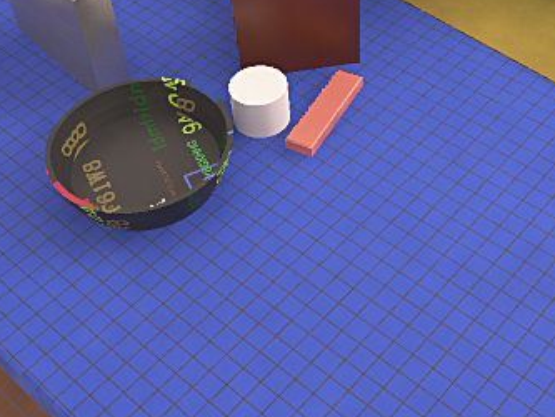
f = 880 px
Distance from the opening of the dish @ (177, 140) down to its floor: 1.8 cm
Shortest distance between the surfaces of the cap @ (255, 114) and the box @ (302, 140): 0.8 cm
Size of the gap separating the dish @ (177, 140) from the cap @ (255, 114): 0.7 cm
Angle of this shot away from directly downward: 40 degrees
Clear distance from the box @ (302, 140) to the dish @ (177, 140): 2.9 cm
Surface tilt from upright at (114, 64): 0 degrees
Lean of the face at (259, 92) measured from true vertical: 90 degrees
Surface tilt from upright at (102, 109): 18 degrees
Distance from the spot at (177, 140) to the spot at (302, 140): 6.6 cm
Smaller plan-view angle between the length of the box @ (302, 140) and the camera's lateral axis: 61 degrees
